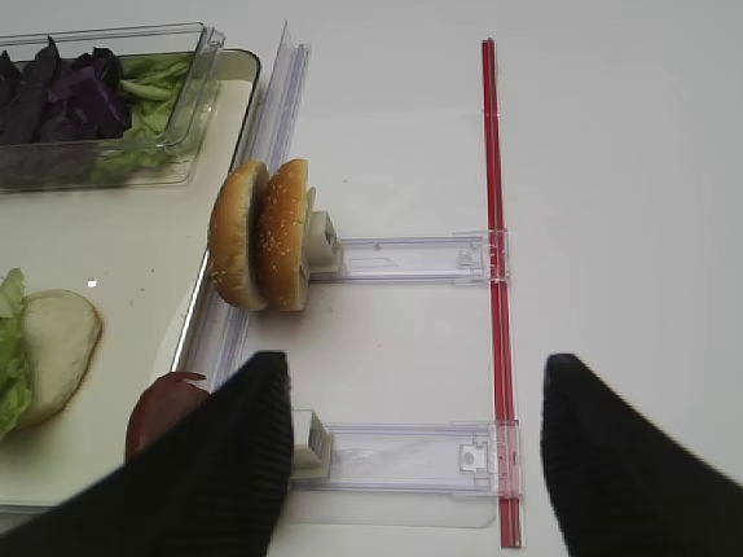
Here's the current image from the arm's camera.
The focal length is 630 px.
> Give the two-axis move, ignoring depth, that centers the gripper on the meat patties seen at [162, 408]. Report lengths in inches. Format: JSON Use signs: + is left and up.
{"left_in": 4.8, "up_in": -4.7}
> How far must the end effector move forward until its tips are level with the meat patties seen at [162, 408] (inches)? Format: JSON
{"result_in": 6.0}
